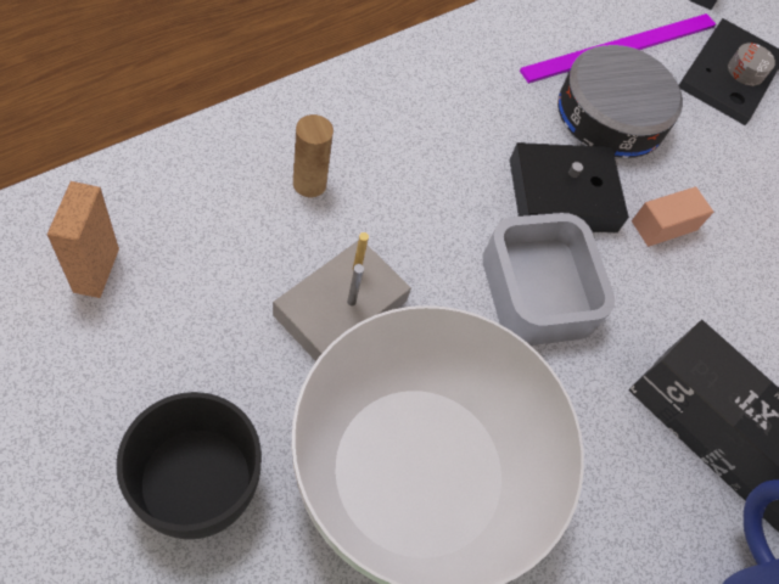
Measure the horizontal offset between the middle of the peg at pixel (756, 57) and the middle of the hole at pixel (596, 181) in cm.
~19.9 centimetres
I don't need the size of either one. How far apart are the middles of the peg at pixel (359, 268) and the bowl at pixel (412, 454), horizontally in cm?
~10.4 centimetres
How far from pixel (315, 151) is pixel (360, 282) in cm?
~9.1 centimetres
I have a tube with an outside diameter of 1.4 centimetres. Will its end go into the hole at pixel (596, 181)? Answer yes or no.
no
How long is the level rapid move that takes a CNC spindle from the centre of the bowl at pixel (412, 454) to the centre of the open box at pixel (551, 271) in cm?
~14.9 centimetres
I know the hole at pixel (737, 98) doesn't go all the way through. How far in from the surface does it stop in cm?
~0.4 centimetres
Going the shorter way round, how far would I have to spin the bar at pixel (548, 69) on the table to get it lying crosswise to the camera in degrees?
~27 deg
